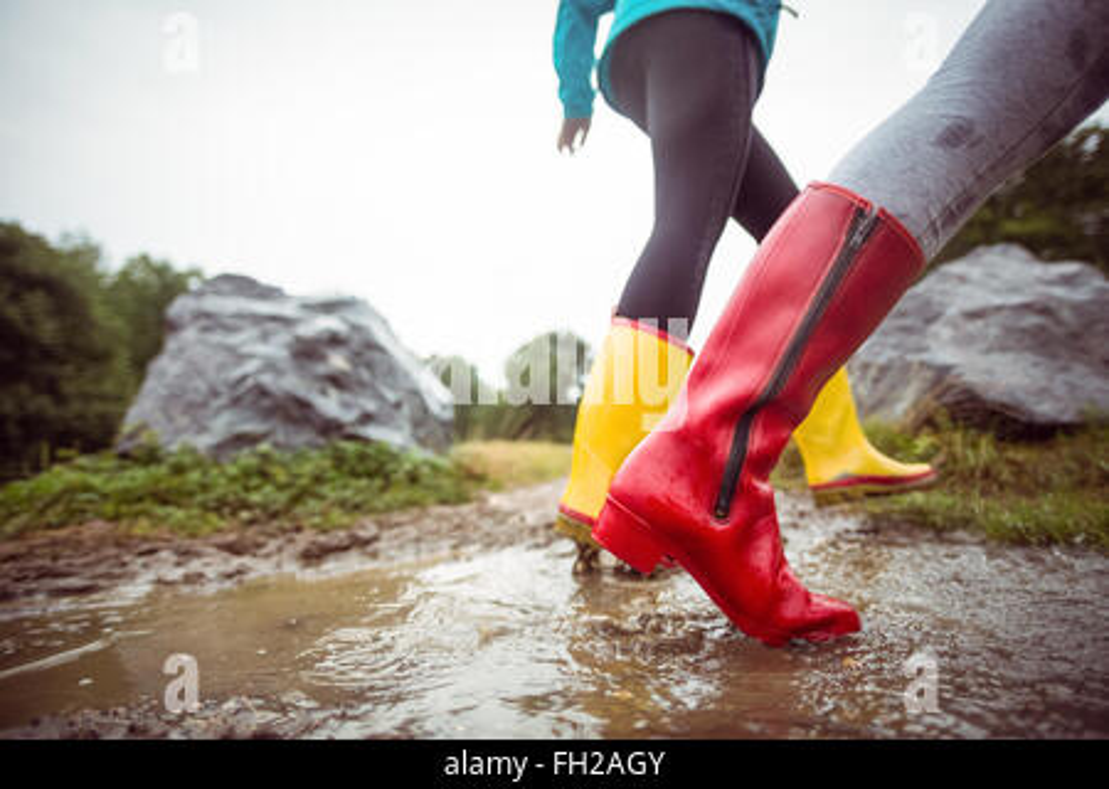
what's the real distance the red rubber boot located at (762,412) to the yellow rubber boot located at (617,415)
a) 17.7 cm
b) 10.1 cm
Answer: a) 17.7 cm
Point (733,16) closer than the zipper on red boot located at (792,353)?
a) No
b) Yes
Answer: a) No
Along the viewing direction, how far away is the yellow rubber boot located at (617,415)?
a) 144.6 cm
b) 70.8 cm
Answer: b) 70.8 cm
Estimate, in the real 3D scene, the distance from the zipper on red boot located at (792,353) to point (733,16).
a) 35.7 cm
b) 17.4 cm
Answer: a) 35.7 cm
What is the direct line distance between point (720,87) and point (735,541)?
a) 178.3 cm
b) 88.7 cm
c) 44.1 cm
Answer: c) 44.1 cm
